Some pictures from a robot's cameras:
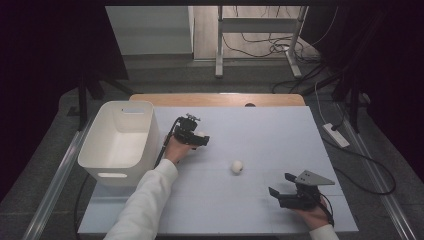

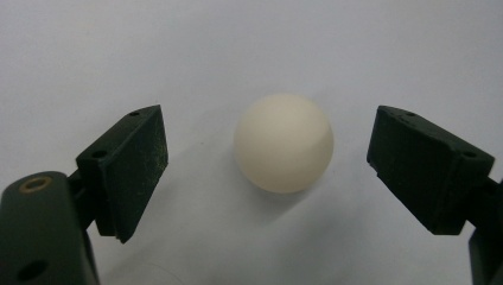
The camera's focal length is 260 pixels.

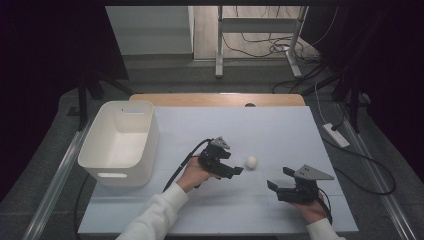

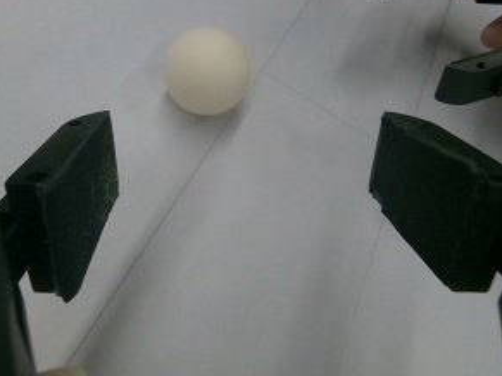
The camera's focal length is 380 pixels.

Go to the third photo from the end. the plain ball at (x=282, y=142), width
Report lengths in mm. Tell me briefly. Somewhere near 37 millimeters.
